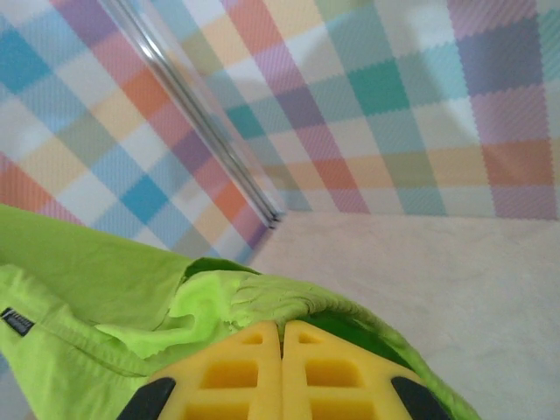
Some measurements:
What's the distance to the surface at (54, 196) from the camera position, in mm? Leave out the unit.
665

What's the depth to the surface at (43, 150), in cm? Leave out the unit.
65.1

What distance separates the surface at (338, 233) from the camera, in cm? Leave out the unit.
82.2

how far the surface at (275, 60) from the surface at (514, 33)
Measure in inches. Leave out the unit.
14.7

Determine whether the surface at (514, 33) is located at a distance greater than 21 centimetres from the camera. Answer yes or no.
Yes.

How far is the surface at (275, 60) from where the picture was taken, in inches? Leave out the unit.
25.2

